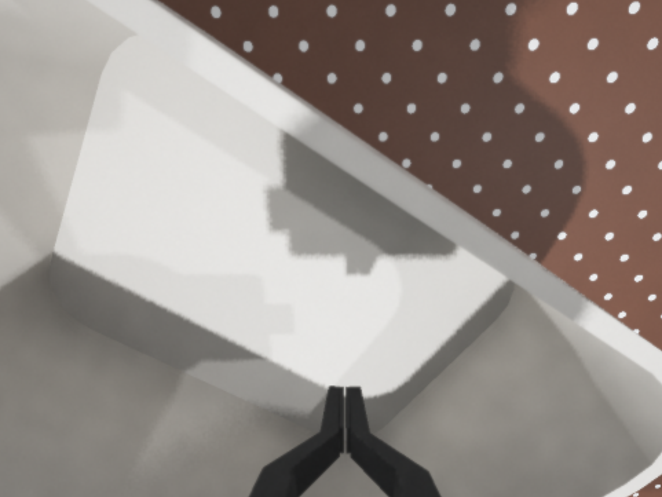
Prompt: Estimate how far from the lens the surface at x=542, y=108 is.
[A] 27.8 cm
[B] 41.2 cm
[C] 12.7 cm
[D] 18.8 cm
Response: [C] 12.7 cm

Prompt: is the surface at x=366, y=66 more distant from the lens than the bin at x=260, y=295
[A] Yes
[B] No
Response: [B] No

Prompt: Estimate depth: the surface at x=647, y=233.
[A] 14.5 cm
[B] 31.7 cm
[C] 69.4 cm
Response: [A] 14.5 cm

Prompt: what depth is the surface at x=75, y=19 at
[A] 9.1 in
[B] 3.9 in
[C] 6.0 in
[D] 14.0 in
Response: [B] 3.9 in

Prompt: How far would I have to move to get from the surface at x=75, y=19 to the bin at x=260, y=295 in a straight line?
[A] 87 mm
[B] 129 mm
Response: [B] 129 mm

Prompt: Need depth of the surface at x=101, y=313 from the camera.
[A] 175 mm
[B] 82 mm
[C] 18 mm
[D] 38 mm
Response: [A] 175 mm

